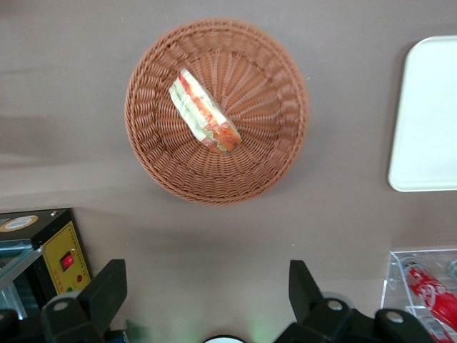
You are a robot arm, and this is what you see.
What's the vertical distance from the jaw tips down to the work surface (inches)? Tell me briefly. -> The drop is 14.2 in.
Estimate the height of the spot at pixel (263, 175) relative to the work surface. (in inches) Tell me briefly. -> Its height is 1.3 in.
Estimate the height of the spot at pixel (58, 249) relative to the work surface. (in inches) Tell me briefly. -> It's 3.1 in up.
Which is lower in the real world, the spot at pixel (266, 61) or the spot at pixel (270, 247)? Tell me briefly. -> The spot at pixel (270, 247) is lower.
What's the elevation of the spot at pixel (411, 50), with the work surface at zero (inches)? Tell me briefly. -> It's 0.0 in up.
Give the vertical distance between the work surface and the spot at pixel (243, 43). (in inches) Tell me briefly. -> It's 1.2 in up.
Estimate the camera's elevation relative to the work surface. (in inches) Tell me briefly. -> The camera is at 19.6 in.
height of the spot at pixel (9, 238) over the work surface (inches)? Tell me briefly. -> Its height is 4.4 in.
